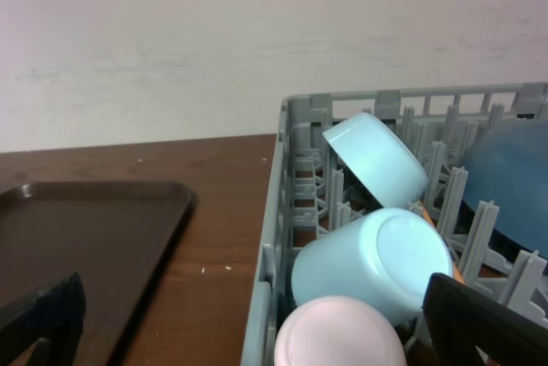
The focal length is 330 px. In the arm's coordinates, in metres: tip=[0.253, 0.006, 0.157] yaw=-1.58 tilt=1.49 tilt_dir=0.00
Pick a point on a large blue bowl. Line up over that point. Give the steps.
Large blue bowl: pixel (524, 164)
Going straight down, the gripper lands: below the image
Error right in the image ≈ 0.206 m
Error up in the image ≈ 0.171 m
Image right, in the arm's axes = (cos(yaw), sin(yaw)) = (cos(-1.58), sin(-1.58)) = (-0.009, -1.000)
Image up, in the arm's axes = (-sin(yaw), cos(yaw)) = (1.000, -0.009)
Move = error right * image right + error up * image up = 0.206 * (-0.009, -1.000) + 0.171 * (1.000, -0.009) = (0.169, -0.208) m
New position = tip + move = (0.253, 0.006) + (0.169, -0.208) = (0.422, -0.202) m
Distance to move = sqrt(0.169^2 + (-0.208)^2) = 0.268 m
Lined up already (within 0.02 m)? 0.268 >= 0.02, so no
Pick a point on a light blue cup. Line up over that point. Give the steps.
Light blue cup: pixel (370, 263)
Going straight down, the gripper lands: below the image
Error right in the image ≈ 0.051 m
Error up in the image ≈ 0.061 m
Image right, in the arm's axes = (cos(yaw), sin(yaw)) = (cos(-1.58), sin(-1.58)) = (-0.009, -1.000)
Image up, in the arm's axes = (-sin(yaw), cos(yaw)) = (1.000, -0.009)
Move = error right * image right + error up * image up = 0.051 * (-0.009, -1.000) + 0.061 * (1.000, -0.009) = (0.061, -0.052) m
New position = tip + move = (0.253, 0.006) + (0.061, -0.052) = (0.314, -0.046) m
Distance to move = sqrt(0.061^2 + (-0.052)^2) = 0.080 m
Lined up already (within 0.02 m)? 0.080 >= 0.02, so no
